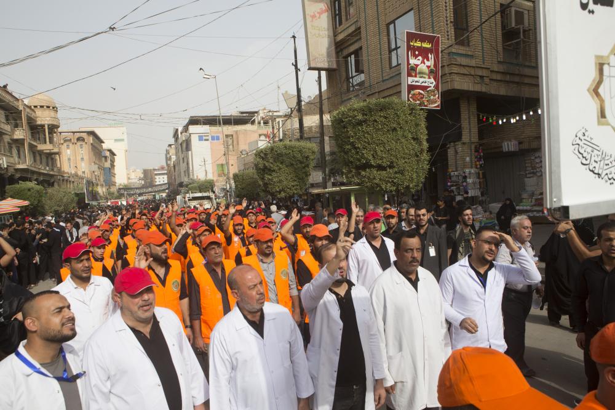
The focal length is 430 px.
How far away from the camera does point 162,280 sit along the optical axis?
5.12 m

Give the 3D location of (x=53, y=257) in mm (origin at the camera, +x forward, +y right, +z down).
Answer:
(13773, -8103, 1680)

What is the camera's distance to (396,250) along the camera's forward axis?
12.9 feet

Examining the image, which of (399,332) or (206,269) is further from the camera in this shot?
(206,269)

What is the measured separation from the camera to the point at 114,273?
6.74 metres

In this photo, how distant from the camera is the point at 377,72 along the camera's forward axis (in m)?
20.4

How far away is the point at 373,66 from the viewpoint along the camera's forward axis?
2061cm

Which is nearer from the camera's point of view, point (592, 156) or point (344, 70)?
point (592, 156)

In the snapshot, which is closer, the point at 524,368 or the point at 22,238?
the point at 524,368

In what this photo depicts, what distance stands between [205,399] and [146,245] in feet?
7.99

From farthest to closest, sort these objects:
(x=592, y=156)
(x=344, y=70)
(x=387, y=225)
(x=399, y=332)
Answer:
(x=344, y=70) → (x=387, y=225) → (x=399, y=332) → (x=592, y=156)

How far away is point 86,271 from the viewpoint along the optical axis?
14.5ft

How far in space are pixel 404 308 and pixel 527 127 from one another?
721 inches

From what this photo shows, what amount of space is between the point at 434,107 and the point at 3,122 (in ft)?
127

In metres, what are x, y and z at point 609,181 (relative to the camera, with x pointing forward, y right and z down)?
(1.76, 1.23, -0.09)

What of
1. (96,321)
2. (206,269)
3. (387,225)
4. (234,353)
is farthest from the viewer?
(387,225)

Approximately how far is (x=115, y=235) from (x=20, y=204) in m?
11.1

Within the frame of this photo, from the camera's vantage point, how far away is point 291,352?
10.6 ft

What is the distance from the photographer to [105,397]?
2852mm

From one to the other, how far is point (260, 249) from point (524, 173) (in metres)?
18.0

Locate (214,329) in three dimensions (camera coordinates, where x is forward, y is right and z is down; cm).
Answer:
(310, -66, 89)

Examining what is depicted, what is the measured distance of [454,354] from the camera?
1444 millimetres

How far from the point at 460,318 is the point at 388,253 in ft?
5.57
